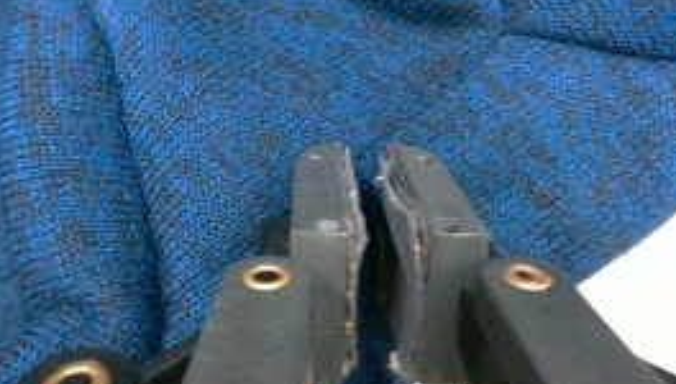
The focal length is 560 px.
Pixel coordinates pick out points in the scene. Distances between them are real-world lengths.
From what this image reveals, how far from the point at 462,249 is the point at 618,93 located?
0.261ft

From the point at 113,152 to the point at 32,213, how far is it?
2.5 centimetres

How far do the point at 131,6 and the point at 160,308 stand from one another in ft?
0.273

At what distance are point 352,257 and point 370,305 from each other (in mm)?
28

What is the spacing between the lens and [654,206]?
0.118m

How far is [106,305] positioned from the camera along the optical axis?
10.7cm

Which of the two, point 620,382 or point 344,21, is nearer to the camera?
point 620,382

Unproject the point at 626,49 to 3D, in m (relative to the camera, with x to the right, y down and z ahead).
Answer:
(0.071, -0.035, 0.138)

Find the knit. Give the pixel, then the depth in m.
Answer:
(221, 67), 0.144 m

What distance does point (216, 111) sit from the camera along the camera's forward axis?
135mm

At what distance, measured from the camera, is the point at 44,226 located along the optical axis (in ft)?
0.362

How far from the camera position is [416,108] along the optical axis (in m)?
0.142

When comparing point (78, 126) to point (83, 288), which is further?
point (78, 126)

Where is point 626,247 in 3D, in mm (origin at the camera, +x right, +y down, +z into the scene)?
(57, 11, 114)

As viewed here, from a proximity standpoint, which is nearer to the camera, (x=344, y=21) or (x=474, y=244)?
(x=474, y=244)

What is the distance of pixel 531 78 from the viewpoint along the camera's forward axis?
0.139 metres

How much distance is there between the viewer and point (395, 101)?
0.143m

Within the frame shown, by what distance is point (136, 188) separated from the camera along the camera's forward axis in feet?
0.426
